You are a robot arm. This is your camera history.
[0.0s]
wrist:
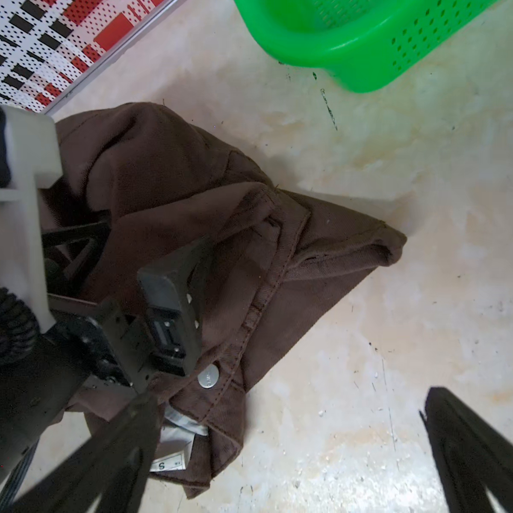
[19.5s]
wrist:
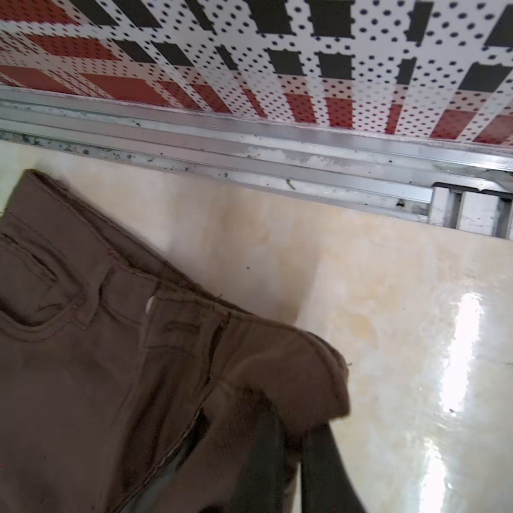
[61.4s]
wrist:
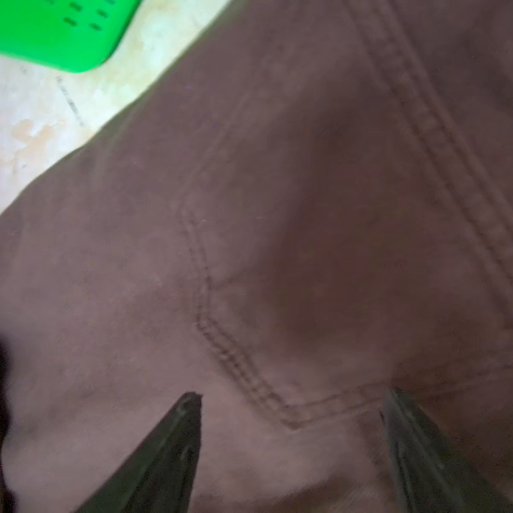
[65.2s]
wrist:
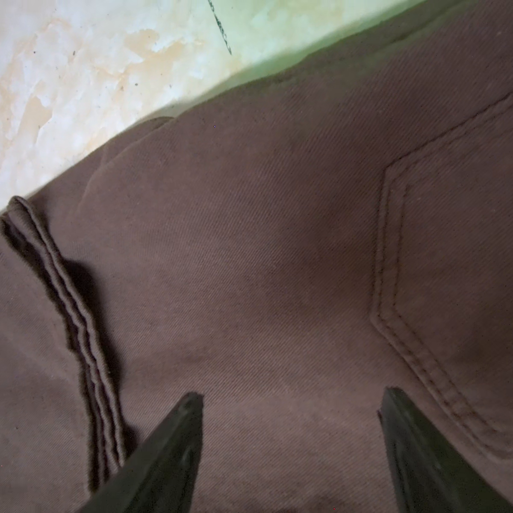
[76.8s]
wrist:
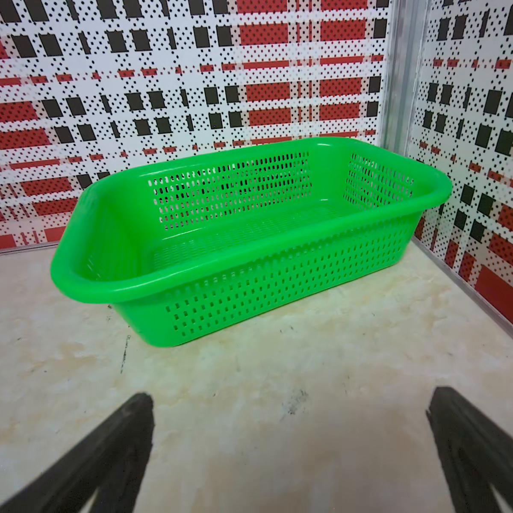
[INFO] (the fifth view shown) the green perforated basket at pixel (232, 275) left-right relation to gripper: Left.
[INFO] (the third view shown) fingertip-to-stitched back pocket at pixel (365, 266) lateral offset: 2.8 cm right.
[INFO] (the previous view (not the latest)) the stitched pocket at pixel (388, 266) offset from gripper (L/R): 4.2 cm right.
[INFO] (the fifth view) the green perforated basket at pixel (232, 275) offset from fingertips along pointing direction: 14.3 cm.
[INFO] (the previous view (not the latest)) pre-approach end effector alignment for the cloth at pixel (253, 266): 1.8 cm left, 2.0 cm up.
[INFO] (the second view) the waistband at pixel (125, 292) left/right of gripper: Left.
